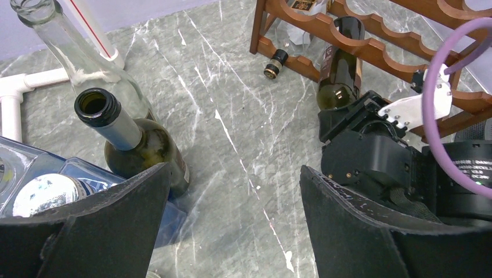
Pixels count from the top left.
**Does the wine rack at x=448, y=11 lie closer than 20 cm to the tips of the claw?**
No

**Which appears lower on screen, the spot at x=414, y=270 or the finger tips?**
The spot at x=414, y=270

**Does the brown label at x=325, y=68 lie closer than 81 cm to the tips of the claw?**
Yes

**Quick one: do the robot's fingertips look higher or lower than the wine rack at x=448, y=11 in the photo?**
Lower

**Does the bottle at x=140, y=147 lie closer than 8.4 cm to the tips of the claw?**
No

